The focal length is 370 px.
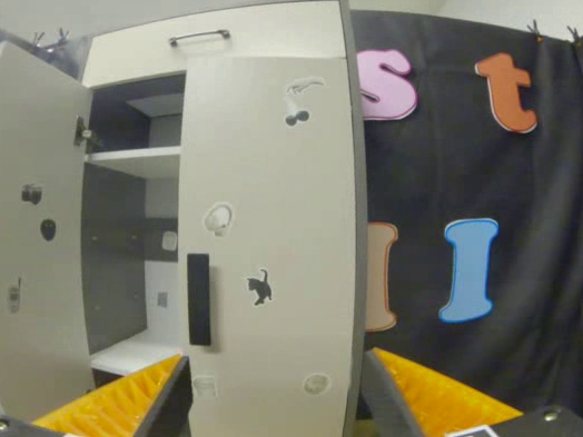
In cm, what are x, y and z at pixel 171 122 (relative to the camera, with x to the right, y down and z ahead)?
(-29.3, -26.8, 81.5)

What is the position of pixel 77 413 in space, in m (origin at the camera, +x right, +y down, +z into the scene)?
(-0.070, 0.075, 0.086)

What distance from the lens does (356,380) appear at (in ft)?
1.609

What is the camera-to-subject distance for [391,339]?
845 millimetres

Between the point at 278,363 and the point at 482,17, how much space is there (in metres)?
2.119

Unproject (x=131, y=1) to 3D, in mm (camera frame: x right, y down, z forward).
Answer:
(-1063, -1678, 1824)

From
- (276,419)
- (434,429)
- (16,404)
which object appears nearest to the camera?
(434,429)

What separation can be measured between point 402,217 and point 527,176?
400 millimetres

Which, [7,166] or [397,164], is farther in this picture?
[397,164]

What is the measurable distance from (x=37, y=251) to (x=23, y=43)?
92.8 centimetres

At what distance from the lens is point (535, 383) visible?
79.8 centimetres

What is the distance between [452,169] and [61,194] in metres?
0.866

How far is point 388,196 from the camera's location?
849mm

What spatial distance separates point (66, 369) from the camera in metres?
0.484

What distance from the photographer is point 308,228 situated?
1.669ft

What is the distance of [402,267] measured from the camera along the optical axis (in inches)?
33.30

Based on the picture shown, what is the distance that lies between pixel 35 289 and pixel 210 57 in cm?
52.3

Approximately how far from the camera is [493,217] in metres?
0.827

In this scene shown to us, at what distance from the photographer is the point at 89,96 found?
0.558 metres

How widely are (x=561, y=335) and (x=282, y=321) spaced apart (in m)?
0.908

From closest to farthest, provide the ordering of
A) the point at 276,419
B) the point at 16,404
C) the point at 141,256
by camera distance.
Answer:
1. the point at 16,404
2. the point at 276,419
3. the point at 141,256

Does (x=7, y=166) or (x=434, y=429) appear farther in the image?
(x=7, y=166)

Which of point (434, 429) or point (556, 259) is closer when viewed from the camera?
point (434, 429)
